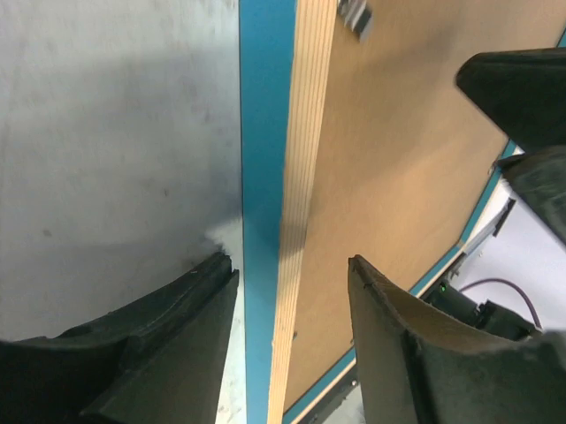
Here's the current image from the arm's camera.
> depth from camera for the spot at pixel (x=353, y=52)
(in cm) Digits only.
13.2
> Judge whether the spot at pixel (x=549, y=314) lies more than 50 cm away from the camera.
Yes
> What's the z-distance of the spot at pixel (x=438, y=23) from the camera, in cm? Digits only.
16.5
